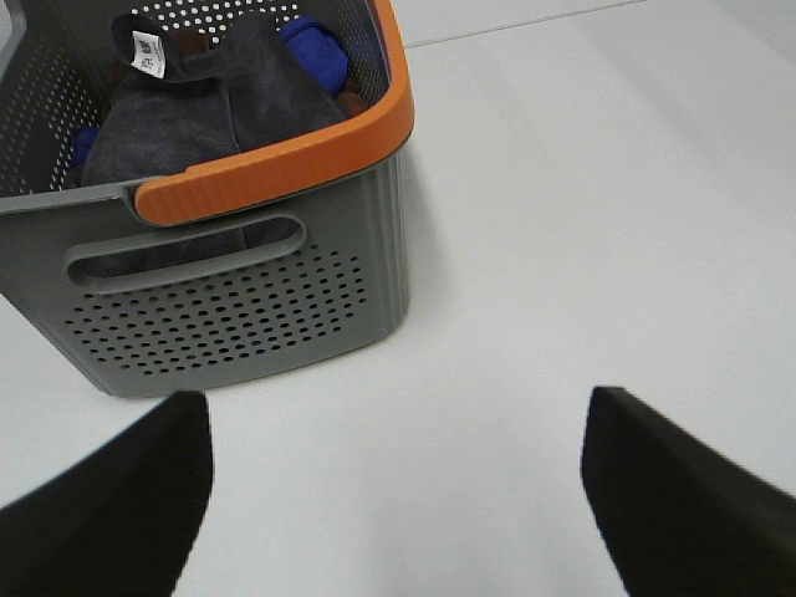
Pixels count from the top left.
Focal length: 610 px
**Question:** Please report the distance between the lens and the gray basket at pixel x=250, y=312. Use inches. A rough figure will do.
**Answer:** 14 in or so.

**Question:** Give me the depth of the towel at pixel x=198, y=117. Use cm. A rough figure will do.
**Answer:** The camera is 49 cm from the towel at pixel x=198, y=117.

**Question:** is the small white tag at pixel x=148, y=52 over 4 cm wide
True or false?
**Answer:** false

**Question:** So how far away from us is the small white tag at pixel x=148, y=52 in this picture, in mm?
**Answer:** The depth is 482 mm.

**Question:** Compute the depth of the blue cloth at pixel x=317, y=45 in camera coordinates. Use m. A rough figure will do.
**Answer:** About 0.55 m.

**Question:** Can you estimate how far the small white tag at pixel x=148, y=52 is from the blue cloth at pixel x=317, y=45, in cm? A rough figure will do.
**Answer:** It comes to 14 cm.

